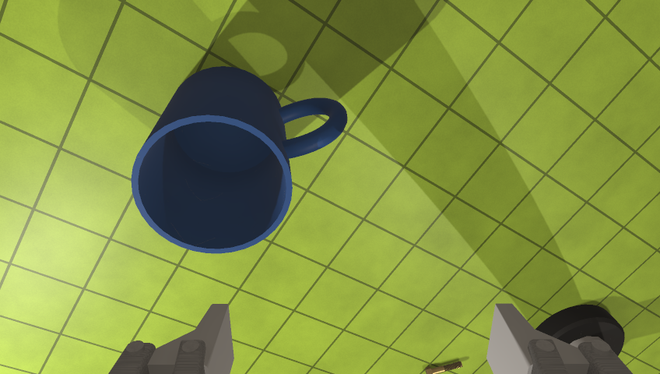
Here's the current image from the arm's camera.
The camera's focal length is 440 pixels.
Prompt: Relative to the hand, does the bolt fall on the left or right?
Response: right

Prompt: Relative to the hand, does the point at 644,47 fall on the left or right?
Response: right

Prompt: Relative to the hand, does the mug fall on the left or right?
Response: left

